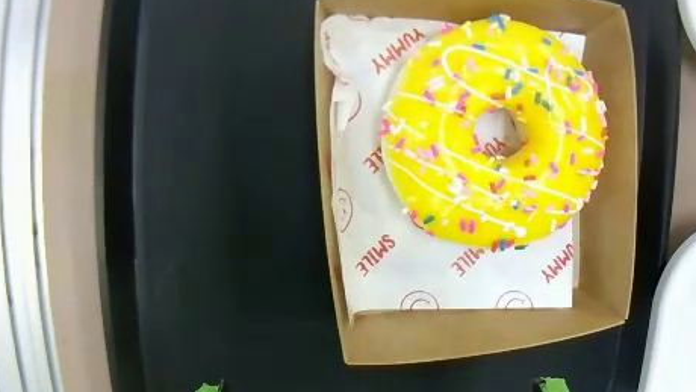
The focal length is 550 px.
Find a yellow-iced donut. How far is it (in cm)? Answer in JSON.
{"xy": [472, 199], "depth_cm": 21.7}
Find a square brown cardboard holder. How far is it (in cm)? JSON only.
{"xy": [375, 338], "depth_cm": 23.0}
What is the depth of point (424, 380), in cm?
25.9
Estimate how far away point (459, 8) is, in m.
0.214
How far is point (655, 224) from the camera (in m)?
0.261
